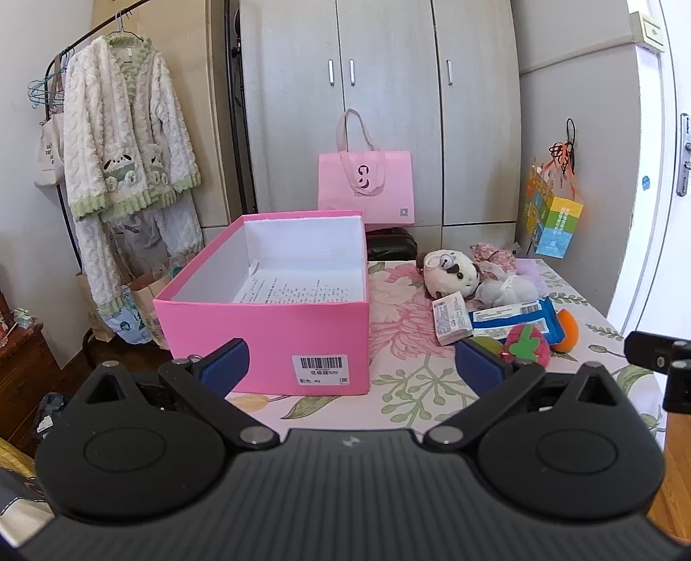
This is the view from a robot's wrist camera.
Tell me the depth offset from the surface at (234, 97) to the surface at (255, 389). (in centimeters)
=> -88.3
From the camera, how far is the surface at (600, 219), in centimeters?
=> 68.2
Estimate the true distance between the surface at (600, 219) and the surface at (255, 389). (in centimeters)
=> 91.3
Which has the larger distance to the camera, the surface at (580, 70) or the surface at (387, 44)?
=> surface at (387, 44)
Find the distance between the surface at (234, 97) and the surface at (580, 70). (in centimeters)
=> 131.2
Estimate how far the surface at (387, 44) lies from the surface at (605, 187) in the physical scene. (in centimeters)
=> 85.1
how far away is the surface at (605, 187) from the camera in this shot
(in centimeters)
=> 64.2
